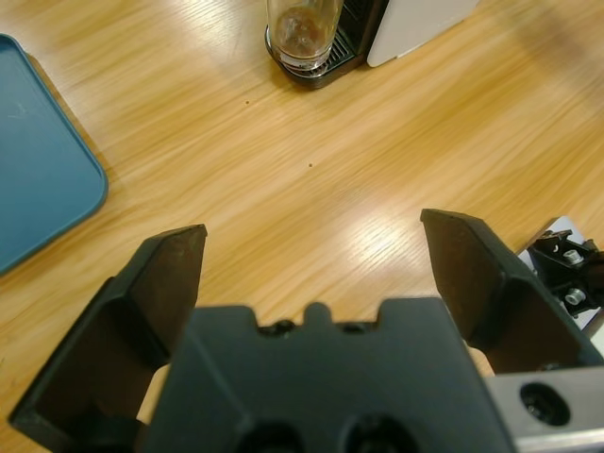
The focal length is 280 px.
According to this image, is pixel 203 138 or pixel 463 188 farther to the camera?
pixel 463 188

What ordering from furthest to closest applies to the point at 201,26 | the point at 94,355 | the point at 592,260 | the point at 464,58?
the point at 464,58 > the point at 201,26 > the point at 592,260 > the point at 94,355

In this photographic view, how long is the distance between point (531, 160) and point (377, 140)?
0.644 feet

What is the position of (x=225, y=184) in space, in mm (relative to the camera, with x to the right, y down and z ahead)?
(-86, -63, 290)

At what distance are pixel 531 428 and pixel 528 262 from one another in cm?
33.9

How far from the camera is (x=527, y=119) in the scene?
13.72 inches

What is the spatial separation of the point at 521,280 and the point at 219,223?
259 mm

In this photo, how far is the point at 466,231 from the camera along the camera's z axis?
0.298ft

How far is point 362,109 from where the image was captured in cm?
32.3

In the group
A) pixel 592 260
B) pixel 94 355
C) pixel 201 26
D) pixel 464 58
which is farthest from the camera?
pixel 464 58

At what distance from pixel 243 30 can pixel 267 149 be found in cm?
14.7

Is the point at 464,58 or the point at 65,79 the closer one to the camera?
the point at 65,79

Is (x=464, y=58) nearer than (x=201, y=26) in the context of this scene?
No

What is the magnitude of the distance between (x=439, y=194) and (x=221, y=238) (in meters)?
0.24

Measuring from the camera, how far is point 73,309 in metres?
0.26

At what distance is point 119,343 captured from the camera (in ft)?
0.24

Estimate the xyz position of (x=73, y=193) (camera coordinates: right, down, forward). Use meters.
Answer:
(-0.228, -0.049, 0.269)

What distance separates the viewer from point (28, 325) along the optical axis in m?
0.25

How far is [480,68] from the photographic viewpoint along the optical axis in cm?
35.1

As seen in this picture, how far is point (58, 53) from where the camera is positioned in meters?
0.29

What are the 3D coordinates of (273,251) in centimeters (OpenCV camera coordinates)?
(-3.6, 0.7, 28.6)

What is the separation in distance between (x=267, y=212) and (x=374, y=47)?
0.21m

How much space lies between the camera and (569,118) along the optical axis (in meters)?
0.36
